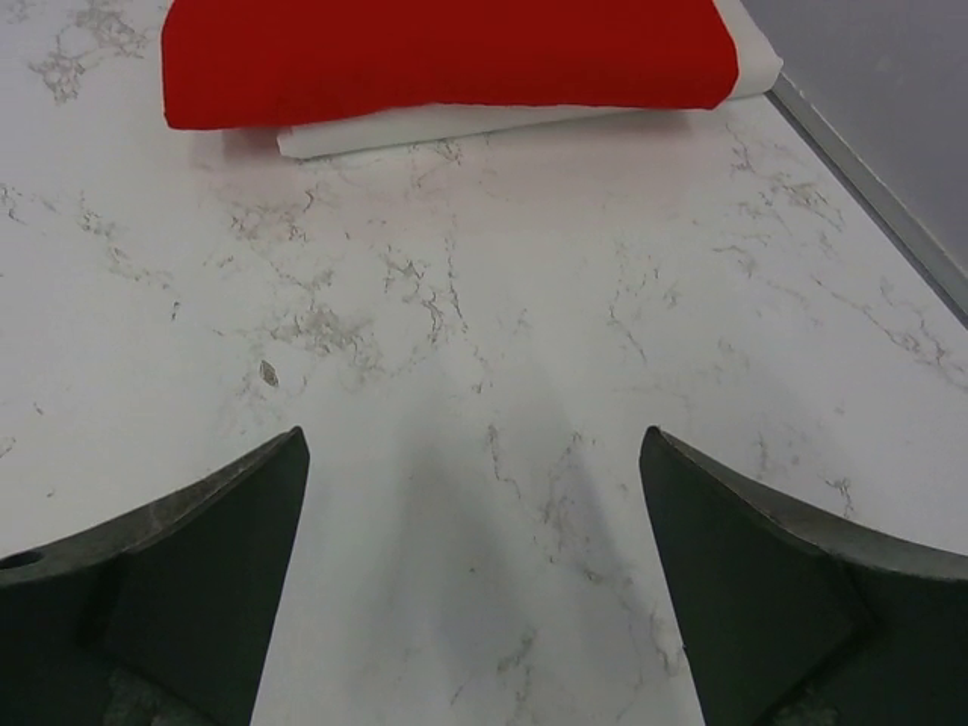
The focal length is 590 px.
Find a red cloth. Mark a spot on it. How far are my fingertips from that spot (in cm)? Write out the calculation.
Where the fingertips would meet: pixel (473, 447), depth ≈ 14.9 cm
Red cloth: pixel (244, 61), depth ≈ 25.2 cm
Forward = object depth - fingertip depth = 25.2 - 14.9 = 10.3 cm
Right of the fingertips ≈ -10.0 cm
Down from the fingertips ≈ -15.1 cm
Total distance = √(forward² + right² + down²) = √(10.3² + (-10.0)² + (-15.1)²) = 20.8 cm
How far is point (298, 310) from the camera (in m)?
0.248
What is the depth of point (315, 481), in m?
0.210
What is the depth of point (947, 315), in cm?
24.4
